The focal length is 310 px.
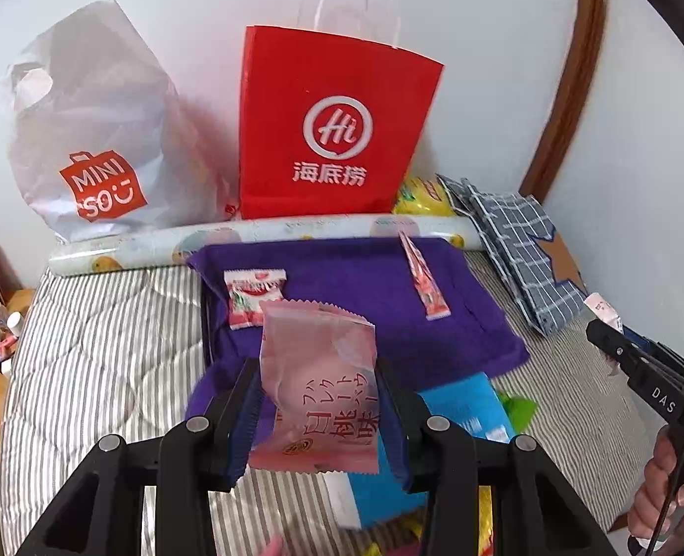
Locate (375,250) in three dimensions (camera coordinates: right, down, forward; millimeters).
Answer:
(43, -35, 391)

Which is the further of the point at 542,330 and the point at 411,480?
the point at 542,330

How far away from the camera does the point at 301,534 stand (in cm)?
16.7

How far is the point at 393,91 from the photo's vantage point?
1.019ft

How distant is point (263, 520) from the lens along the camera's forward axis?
6.64 inches

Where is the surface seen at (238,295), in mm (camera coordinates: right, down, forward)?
(-103, 17, 291)

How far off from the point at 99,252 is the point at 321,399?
327mm

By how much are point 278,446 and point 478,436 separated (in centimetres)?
17.7

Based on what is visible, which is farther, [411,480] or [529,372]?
[529,372]

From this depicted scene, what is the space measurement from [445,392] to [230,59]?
46.9 cm

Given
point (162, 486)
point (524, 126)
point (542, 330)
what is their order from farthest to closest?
1. point (524, 126)
2. point (542, 330)
3. point (162, 486)

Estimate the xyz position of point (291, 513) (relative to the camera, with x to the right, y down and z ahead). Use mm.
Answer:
(-35, 178, 178)

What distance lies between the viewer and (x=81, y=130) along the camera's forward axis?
0.180 meters

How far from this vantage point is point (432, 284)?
362 millimetres

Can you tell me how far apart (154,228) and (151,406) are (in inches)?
8.01

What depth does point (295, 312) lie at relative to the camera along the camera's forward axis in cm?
10.4

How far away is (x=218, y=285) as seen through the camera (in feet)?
0.968

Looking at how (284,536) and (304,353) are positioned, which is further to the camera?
(284,536)

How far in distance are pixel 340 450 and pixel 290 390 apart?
0.030 meters

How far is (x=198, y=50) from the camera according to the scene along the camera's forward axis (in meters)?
0.295

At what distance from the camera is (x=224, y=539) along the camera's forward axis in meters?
0.148

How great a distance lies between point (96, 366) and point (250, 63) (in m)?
0.344

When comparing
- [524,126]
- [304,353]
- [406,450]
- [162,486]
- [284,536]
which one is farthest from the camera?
[524,126]
